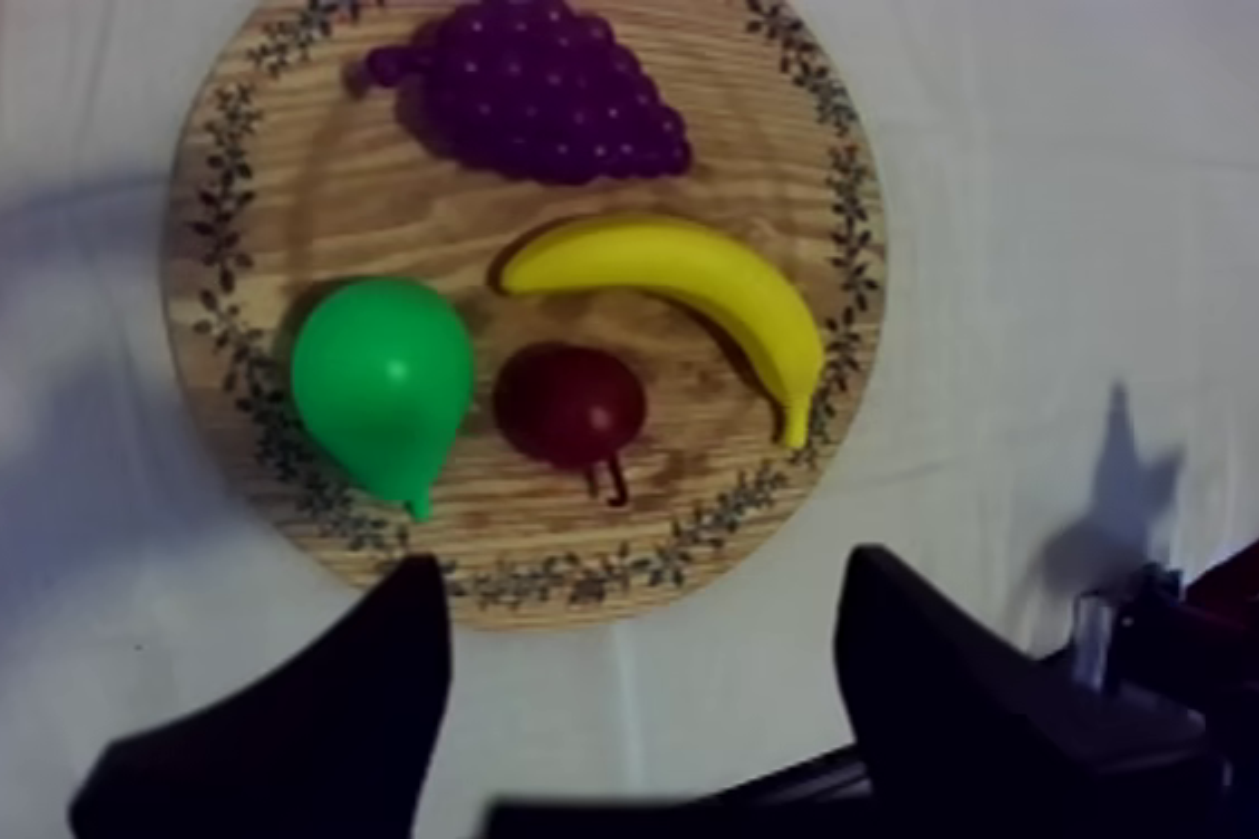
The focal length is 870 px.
(1) For my lab report, what is the width of the round green toy pear?
Solution: about 68 mm
(2) How far does the round green toy pear lie from the point of view of this shot?
Solution: about 297 mm
